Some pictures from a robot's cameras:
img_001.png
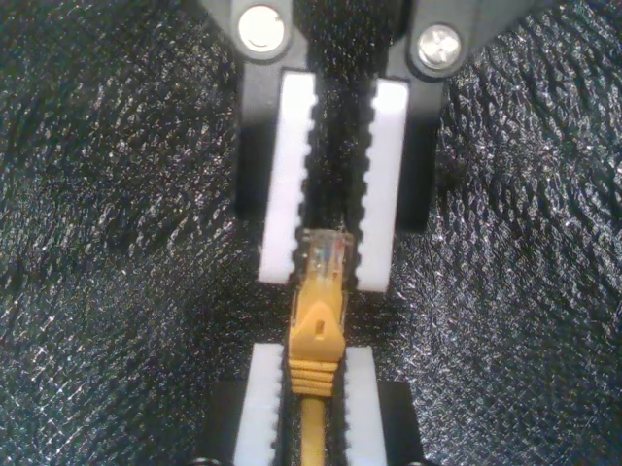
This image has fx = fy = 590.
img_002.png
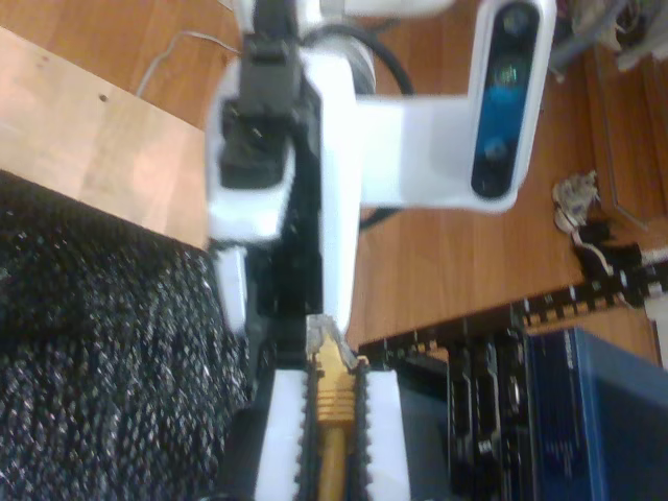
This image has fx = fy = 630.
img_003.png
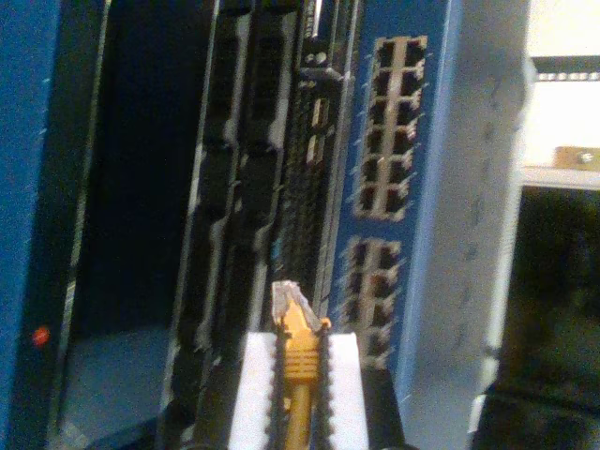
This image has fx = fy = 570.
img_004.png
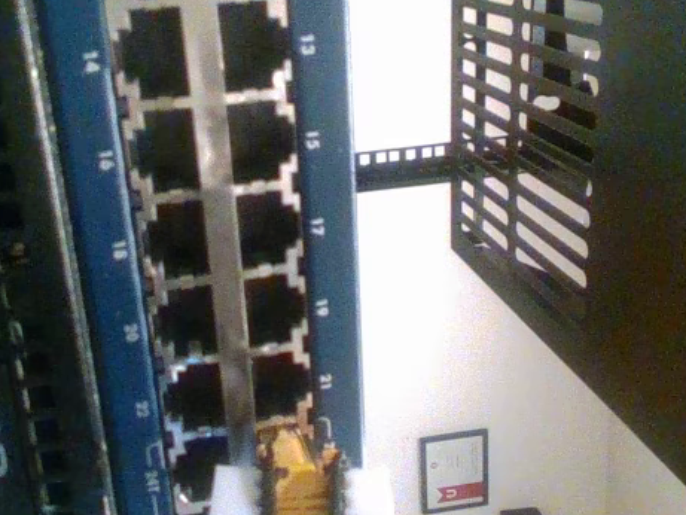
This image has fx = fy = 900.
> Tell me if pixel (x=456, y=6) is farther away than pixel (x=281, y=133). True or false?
True
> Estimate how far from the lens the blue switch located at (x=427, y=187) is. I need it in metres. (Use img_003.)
0.272 metres
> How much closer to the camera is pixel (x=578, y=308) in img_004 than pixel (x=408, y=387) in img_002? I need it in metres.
0.272 metres
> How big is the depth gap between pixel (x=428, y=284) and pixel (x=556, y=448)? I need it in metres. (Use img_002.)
1.507 metres
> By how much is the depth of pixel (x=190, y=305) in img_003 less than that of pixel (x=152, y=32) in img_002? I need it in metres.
1.338 metres
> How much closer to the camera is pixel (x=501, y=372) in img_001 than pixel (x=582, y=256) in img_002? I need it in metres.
2.369 metres
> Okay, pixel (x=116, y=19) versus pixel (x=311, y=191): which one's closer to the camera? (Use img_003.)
Pixel (x=311, y=191)
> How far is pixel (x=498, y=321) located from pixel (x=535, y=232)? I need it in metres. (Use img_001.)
0.061 metres
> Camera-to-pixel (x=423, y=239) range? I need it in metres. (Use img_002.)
2.051 metres
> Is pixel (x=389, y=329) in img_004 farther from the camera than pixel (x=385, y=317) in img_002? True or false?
True
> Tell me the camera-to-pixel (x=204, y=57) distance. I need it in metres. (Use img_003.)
0.316 metres
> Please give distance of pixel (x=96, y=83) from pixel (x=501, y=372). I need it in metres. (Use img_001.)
0.318 metres
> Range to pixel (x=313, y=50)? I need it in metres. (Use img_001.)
0.389 metres
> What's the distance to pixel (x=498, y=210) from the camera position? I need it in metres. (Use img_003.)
0.449 metres
